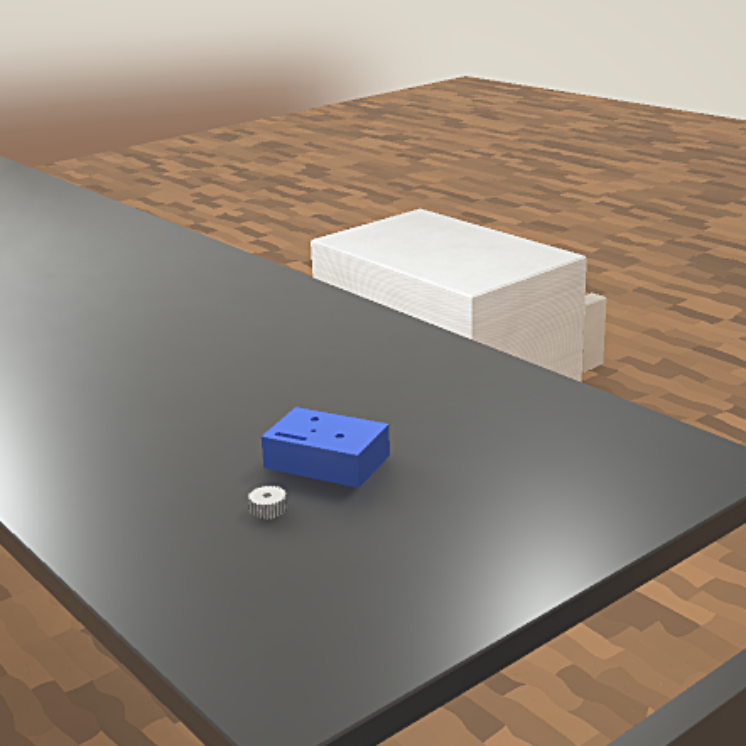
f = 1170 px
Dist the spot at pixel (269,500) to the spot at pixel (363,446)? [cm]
11

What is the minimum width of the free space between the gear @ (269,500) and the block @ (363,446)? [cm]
5

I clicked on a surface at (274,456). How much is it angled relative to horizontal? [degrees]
90

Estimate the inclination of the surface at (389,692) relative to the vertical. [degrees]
88

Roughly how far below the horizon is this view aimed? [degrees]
24

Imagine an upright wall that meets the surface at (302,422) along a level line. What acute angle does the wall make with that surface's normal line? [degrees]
1

